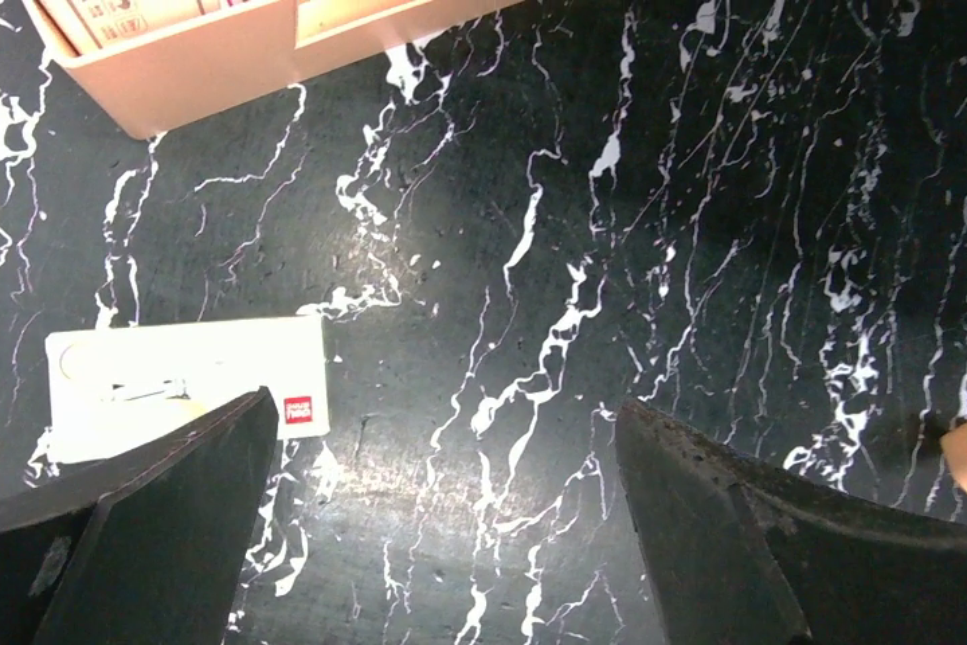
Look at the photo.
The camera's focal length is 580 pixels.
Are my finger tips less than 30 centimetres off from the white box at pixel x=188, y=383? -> yes
